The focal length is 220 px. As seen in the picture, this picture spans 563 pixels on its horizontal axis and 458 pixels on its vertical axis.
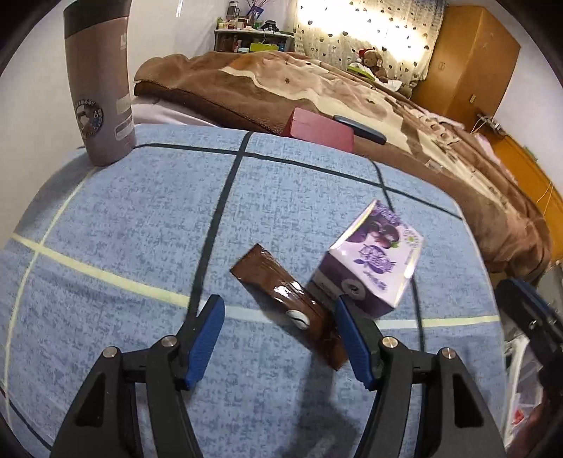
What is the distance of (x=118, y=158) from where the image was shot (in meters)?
0.174

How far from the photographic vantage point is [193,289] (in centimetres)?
12.1

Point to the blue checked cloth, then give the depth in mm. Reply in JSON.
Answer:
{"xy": [140, 225], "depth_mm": 138}

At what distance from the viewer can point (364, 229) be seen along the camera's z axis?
0.410 feet

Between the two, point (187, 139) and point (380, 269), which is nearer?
point (380, 269)

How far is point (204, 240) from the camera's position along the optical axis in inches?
5.57

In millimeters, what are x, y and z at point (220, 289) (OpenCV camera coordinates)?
(-35, 28, 124)

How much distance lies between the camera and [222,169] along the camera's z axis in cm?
18.7

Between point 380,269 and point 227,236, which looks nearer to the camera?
point 380,269

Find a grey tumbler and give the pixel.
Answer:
[100, 84]

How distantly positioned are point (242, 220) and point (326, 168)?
4.52 inches

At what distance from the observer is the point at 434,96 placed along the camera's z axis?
1.276 m

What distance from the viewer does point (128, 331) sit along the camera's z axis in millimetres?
96

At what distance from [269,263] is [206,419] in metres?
0.102

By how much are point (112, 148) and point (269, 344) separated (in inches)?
9.24

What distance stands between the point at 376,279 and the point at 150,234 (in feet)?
0.487

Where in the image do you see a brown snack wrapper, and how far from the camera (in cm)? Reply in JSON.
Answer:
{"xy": [292, 306], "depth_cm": 12.0}

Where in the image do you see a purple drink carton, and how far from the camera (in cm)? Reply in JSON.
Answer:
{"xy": [373, 260], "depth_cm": 11.3}

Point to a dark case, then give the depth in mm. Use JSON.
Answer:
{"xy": [358, 129], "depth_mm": 436}

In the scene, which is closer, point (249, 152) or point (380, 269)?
point (380, 269)

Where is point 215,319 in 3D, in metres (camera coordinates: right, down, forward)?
(-0.031, 0.037, 0.098)

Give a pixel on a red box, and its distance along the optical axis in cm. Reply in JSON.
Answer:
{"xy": [320, 130], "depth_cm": 27.0}

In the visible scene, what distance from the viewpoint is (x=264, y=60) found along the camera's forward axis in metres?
0.542
